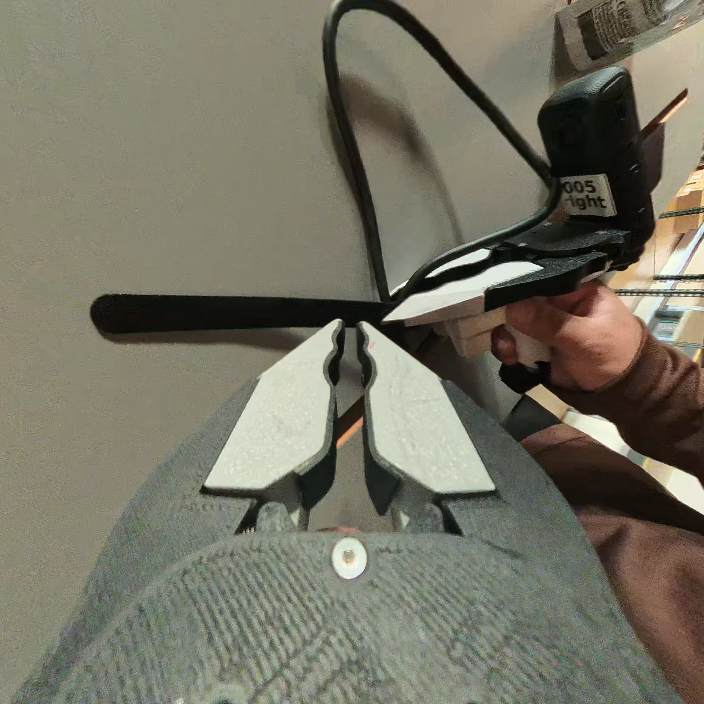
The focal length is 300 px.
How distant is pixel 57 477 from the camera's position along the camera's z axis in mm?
134

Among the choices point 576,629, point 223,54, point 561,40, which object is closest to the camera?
point 576,629

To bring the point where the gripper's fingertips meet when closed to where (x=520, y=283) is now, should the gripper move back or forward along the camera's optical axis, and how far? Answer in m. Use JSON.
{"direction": "forward", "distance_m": 0.019}

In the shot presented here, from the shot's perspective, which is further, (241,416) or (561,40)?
(561,40)

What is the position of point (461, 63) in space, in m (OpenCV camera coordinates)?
(0.083, -0.219, 0.224)

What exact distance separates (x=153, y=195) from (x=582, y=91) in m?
0.225

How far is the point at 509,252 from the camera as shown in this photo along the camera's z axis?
21.3 centimetres

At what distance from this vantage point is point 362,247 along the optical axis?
20.5 centimetres

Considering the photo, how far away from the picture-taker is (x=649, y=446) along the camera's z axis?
0.260 metres

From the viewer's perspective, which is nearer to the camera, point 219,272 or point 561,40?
point 219,272

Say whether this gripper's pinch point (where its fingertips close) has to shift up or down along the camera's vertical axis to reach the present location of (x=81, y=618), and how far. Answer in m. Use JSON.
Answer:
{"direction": "down", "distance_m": 0.057}

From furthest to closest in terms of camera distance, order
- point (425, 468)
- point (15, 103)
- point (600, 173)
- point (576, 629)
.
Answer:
point (600, 173)
point (15, 103)
point (425, 468)
point (576, 629)

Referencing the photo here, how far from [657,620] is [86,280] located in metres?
0.380

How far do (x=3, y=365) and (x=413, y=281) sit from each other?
0.209 meters

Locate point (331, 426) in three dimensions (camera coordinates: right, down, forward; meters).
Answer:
(-0.005, 0.020, 0.079)

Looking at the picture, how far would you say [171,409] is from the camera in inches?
6.14

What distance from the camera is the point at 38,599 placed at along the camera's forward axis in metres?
0.138

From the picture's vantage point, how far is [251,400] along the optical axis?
0.285ft

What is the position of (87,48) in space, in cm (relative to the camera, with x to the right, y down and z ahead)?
(-10.5, -12.0, 11.7)

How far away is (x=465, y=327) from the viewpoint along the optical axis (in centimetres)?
19.7

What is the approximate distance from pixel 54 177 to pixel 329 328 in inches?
4.92

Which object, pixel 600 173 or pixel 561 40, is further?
pixel 561 40

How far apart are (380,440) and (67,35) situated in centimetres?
18.9

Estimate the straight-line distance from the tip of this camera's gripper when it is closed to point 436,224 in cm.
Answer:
14.3

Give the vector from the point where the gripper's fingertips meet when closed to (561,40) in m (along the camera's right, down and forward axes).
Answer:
(0.205, -0.289, 0.137)

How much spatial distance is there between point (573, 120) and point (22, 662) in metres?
0.395

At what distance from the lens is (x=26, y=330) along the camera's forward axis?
0.121m
